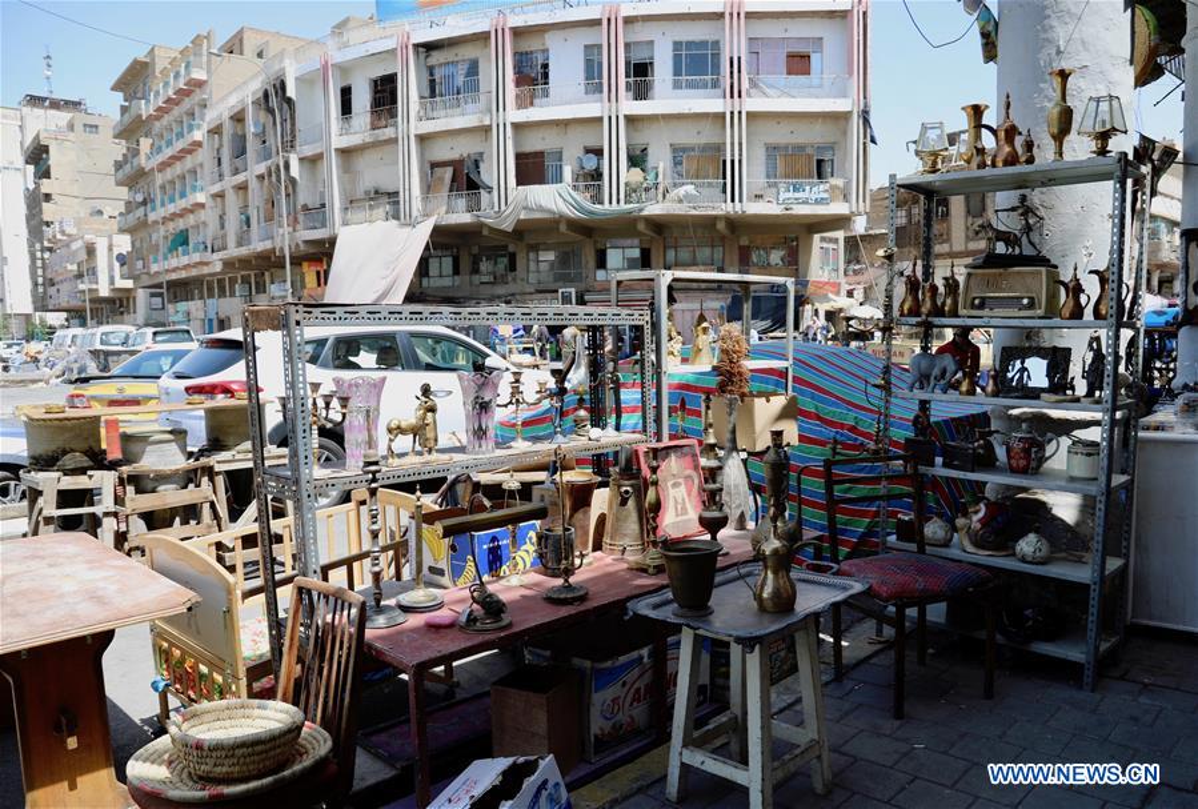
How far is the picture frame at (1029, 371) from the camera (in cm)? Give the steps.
Edge pixels: (995, 371), (1070, 371)
Real span ≈ 38.5 cm
Span in the image = 1070 - 995 = 75 px
Focal length ≈ 850 px
Distance = focal length · real span / span in the image = 850 · 38.5 / 75 = 436.3 cm
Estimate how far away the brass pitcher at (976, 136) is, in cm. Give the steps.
Edge pixels: (977, 103), (980, 168)
Real span ≈ 32.4 cm
Span in the image = √((980 - 977)² + (168 - 103)²) = 65 px
Distance = focal length · real span / span in the image = 850 · 32.4 / 65 = 423.7 cm
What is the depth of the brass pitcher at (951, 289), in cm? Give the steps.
Edge pixels: (952, 267), (949, 317)
Real span ≈ 26.0 cm
Span in the image = √((952 - 949)² + (317 - 267)²) = 50 px
Distance = focal length · real span / span in the image = 850 · 26.0 / 50 = 442.0 cm
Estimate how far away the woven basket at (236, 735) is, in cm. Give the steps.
Edge pixels: (168, 732), (305, 722)
Real span ≈ 37.1 cm
Span in the image = √((305 - 168)² + (732 - 722)²) = 137 px
Distance = focal length · real span / span in the image = 850 · 37.1 / 137 = 230.2 cm
